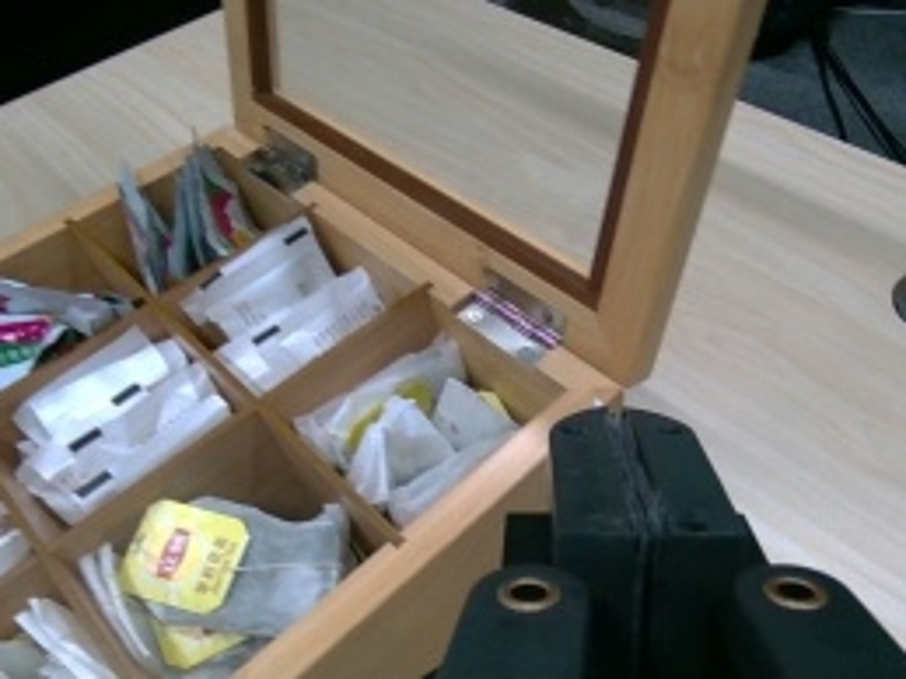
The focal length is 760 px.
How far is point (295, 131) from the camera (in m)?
0.304
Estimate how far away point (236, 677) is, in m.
0.182
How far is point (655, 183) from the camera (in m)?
0.198
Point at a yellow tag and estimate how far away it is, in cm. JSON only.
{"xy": [187, 551], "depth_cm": 21.8}
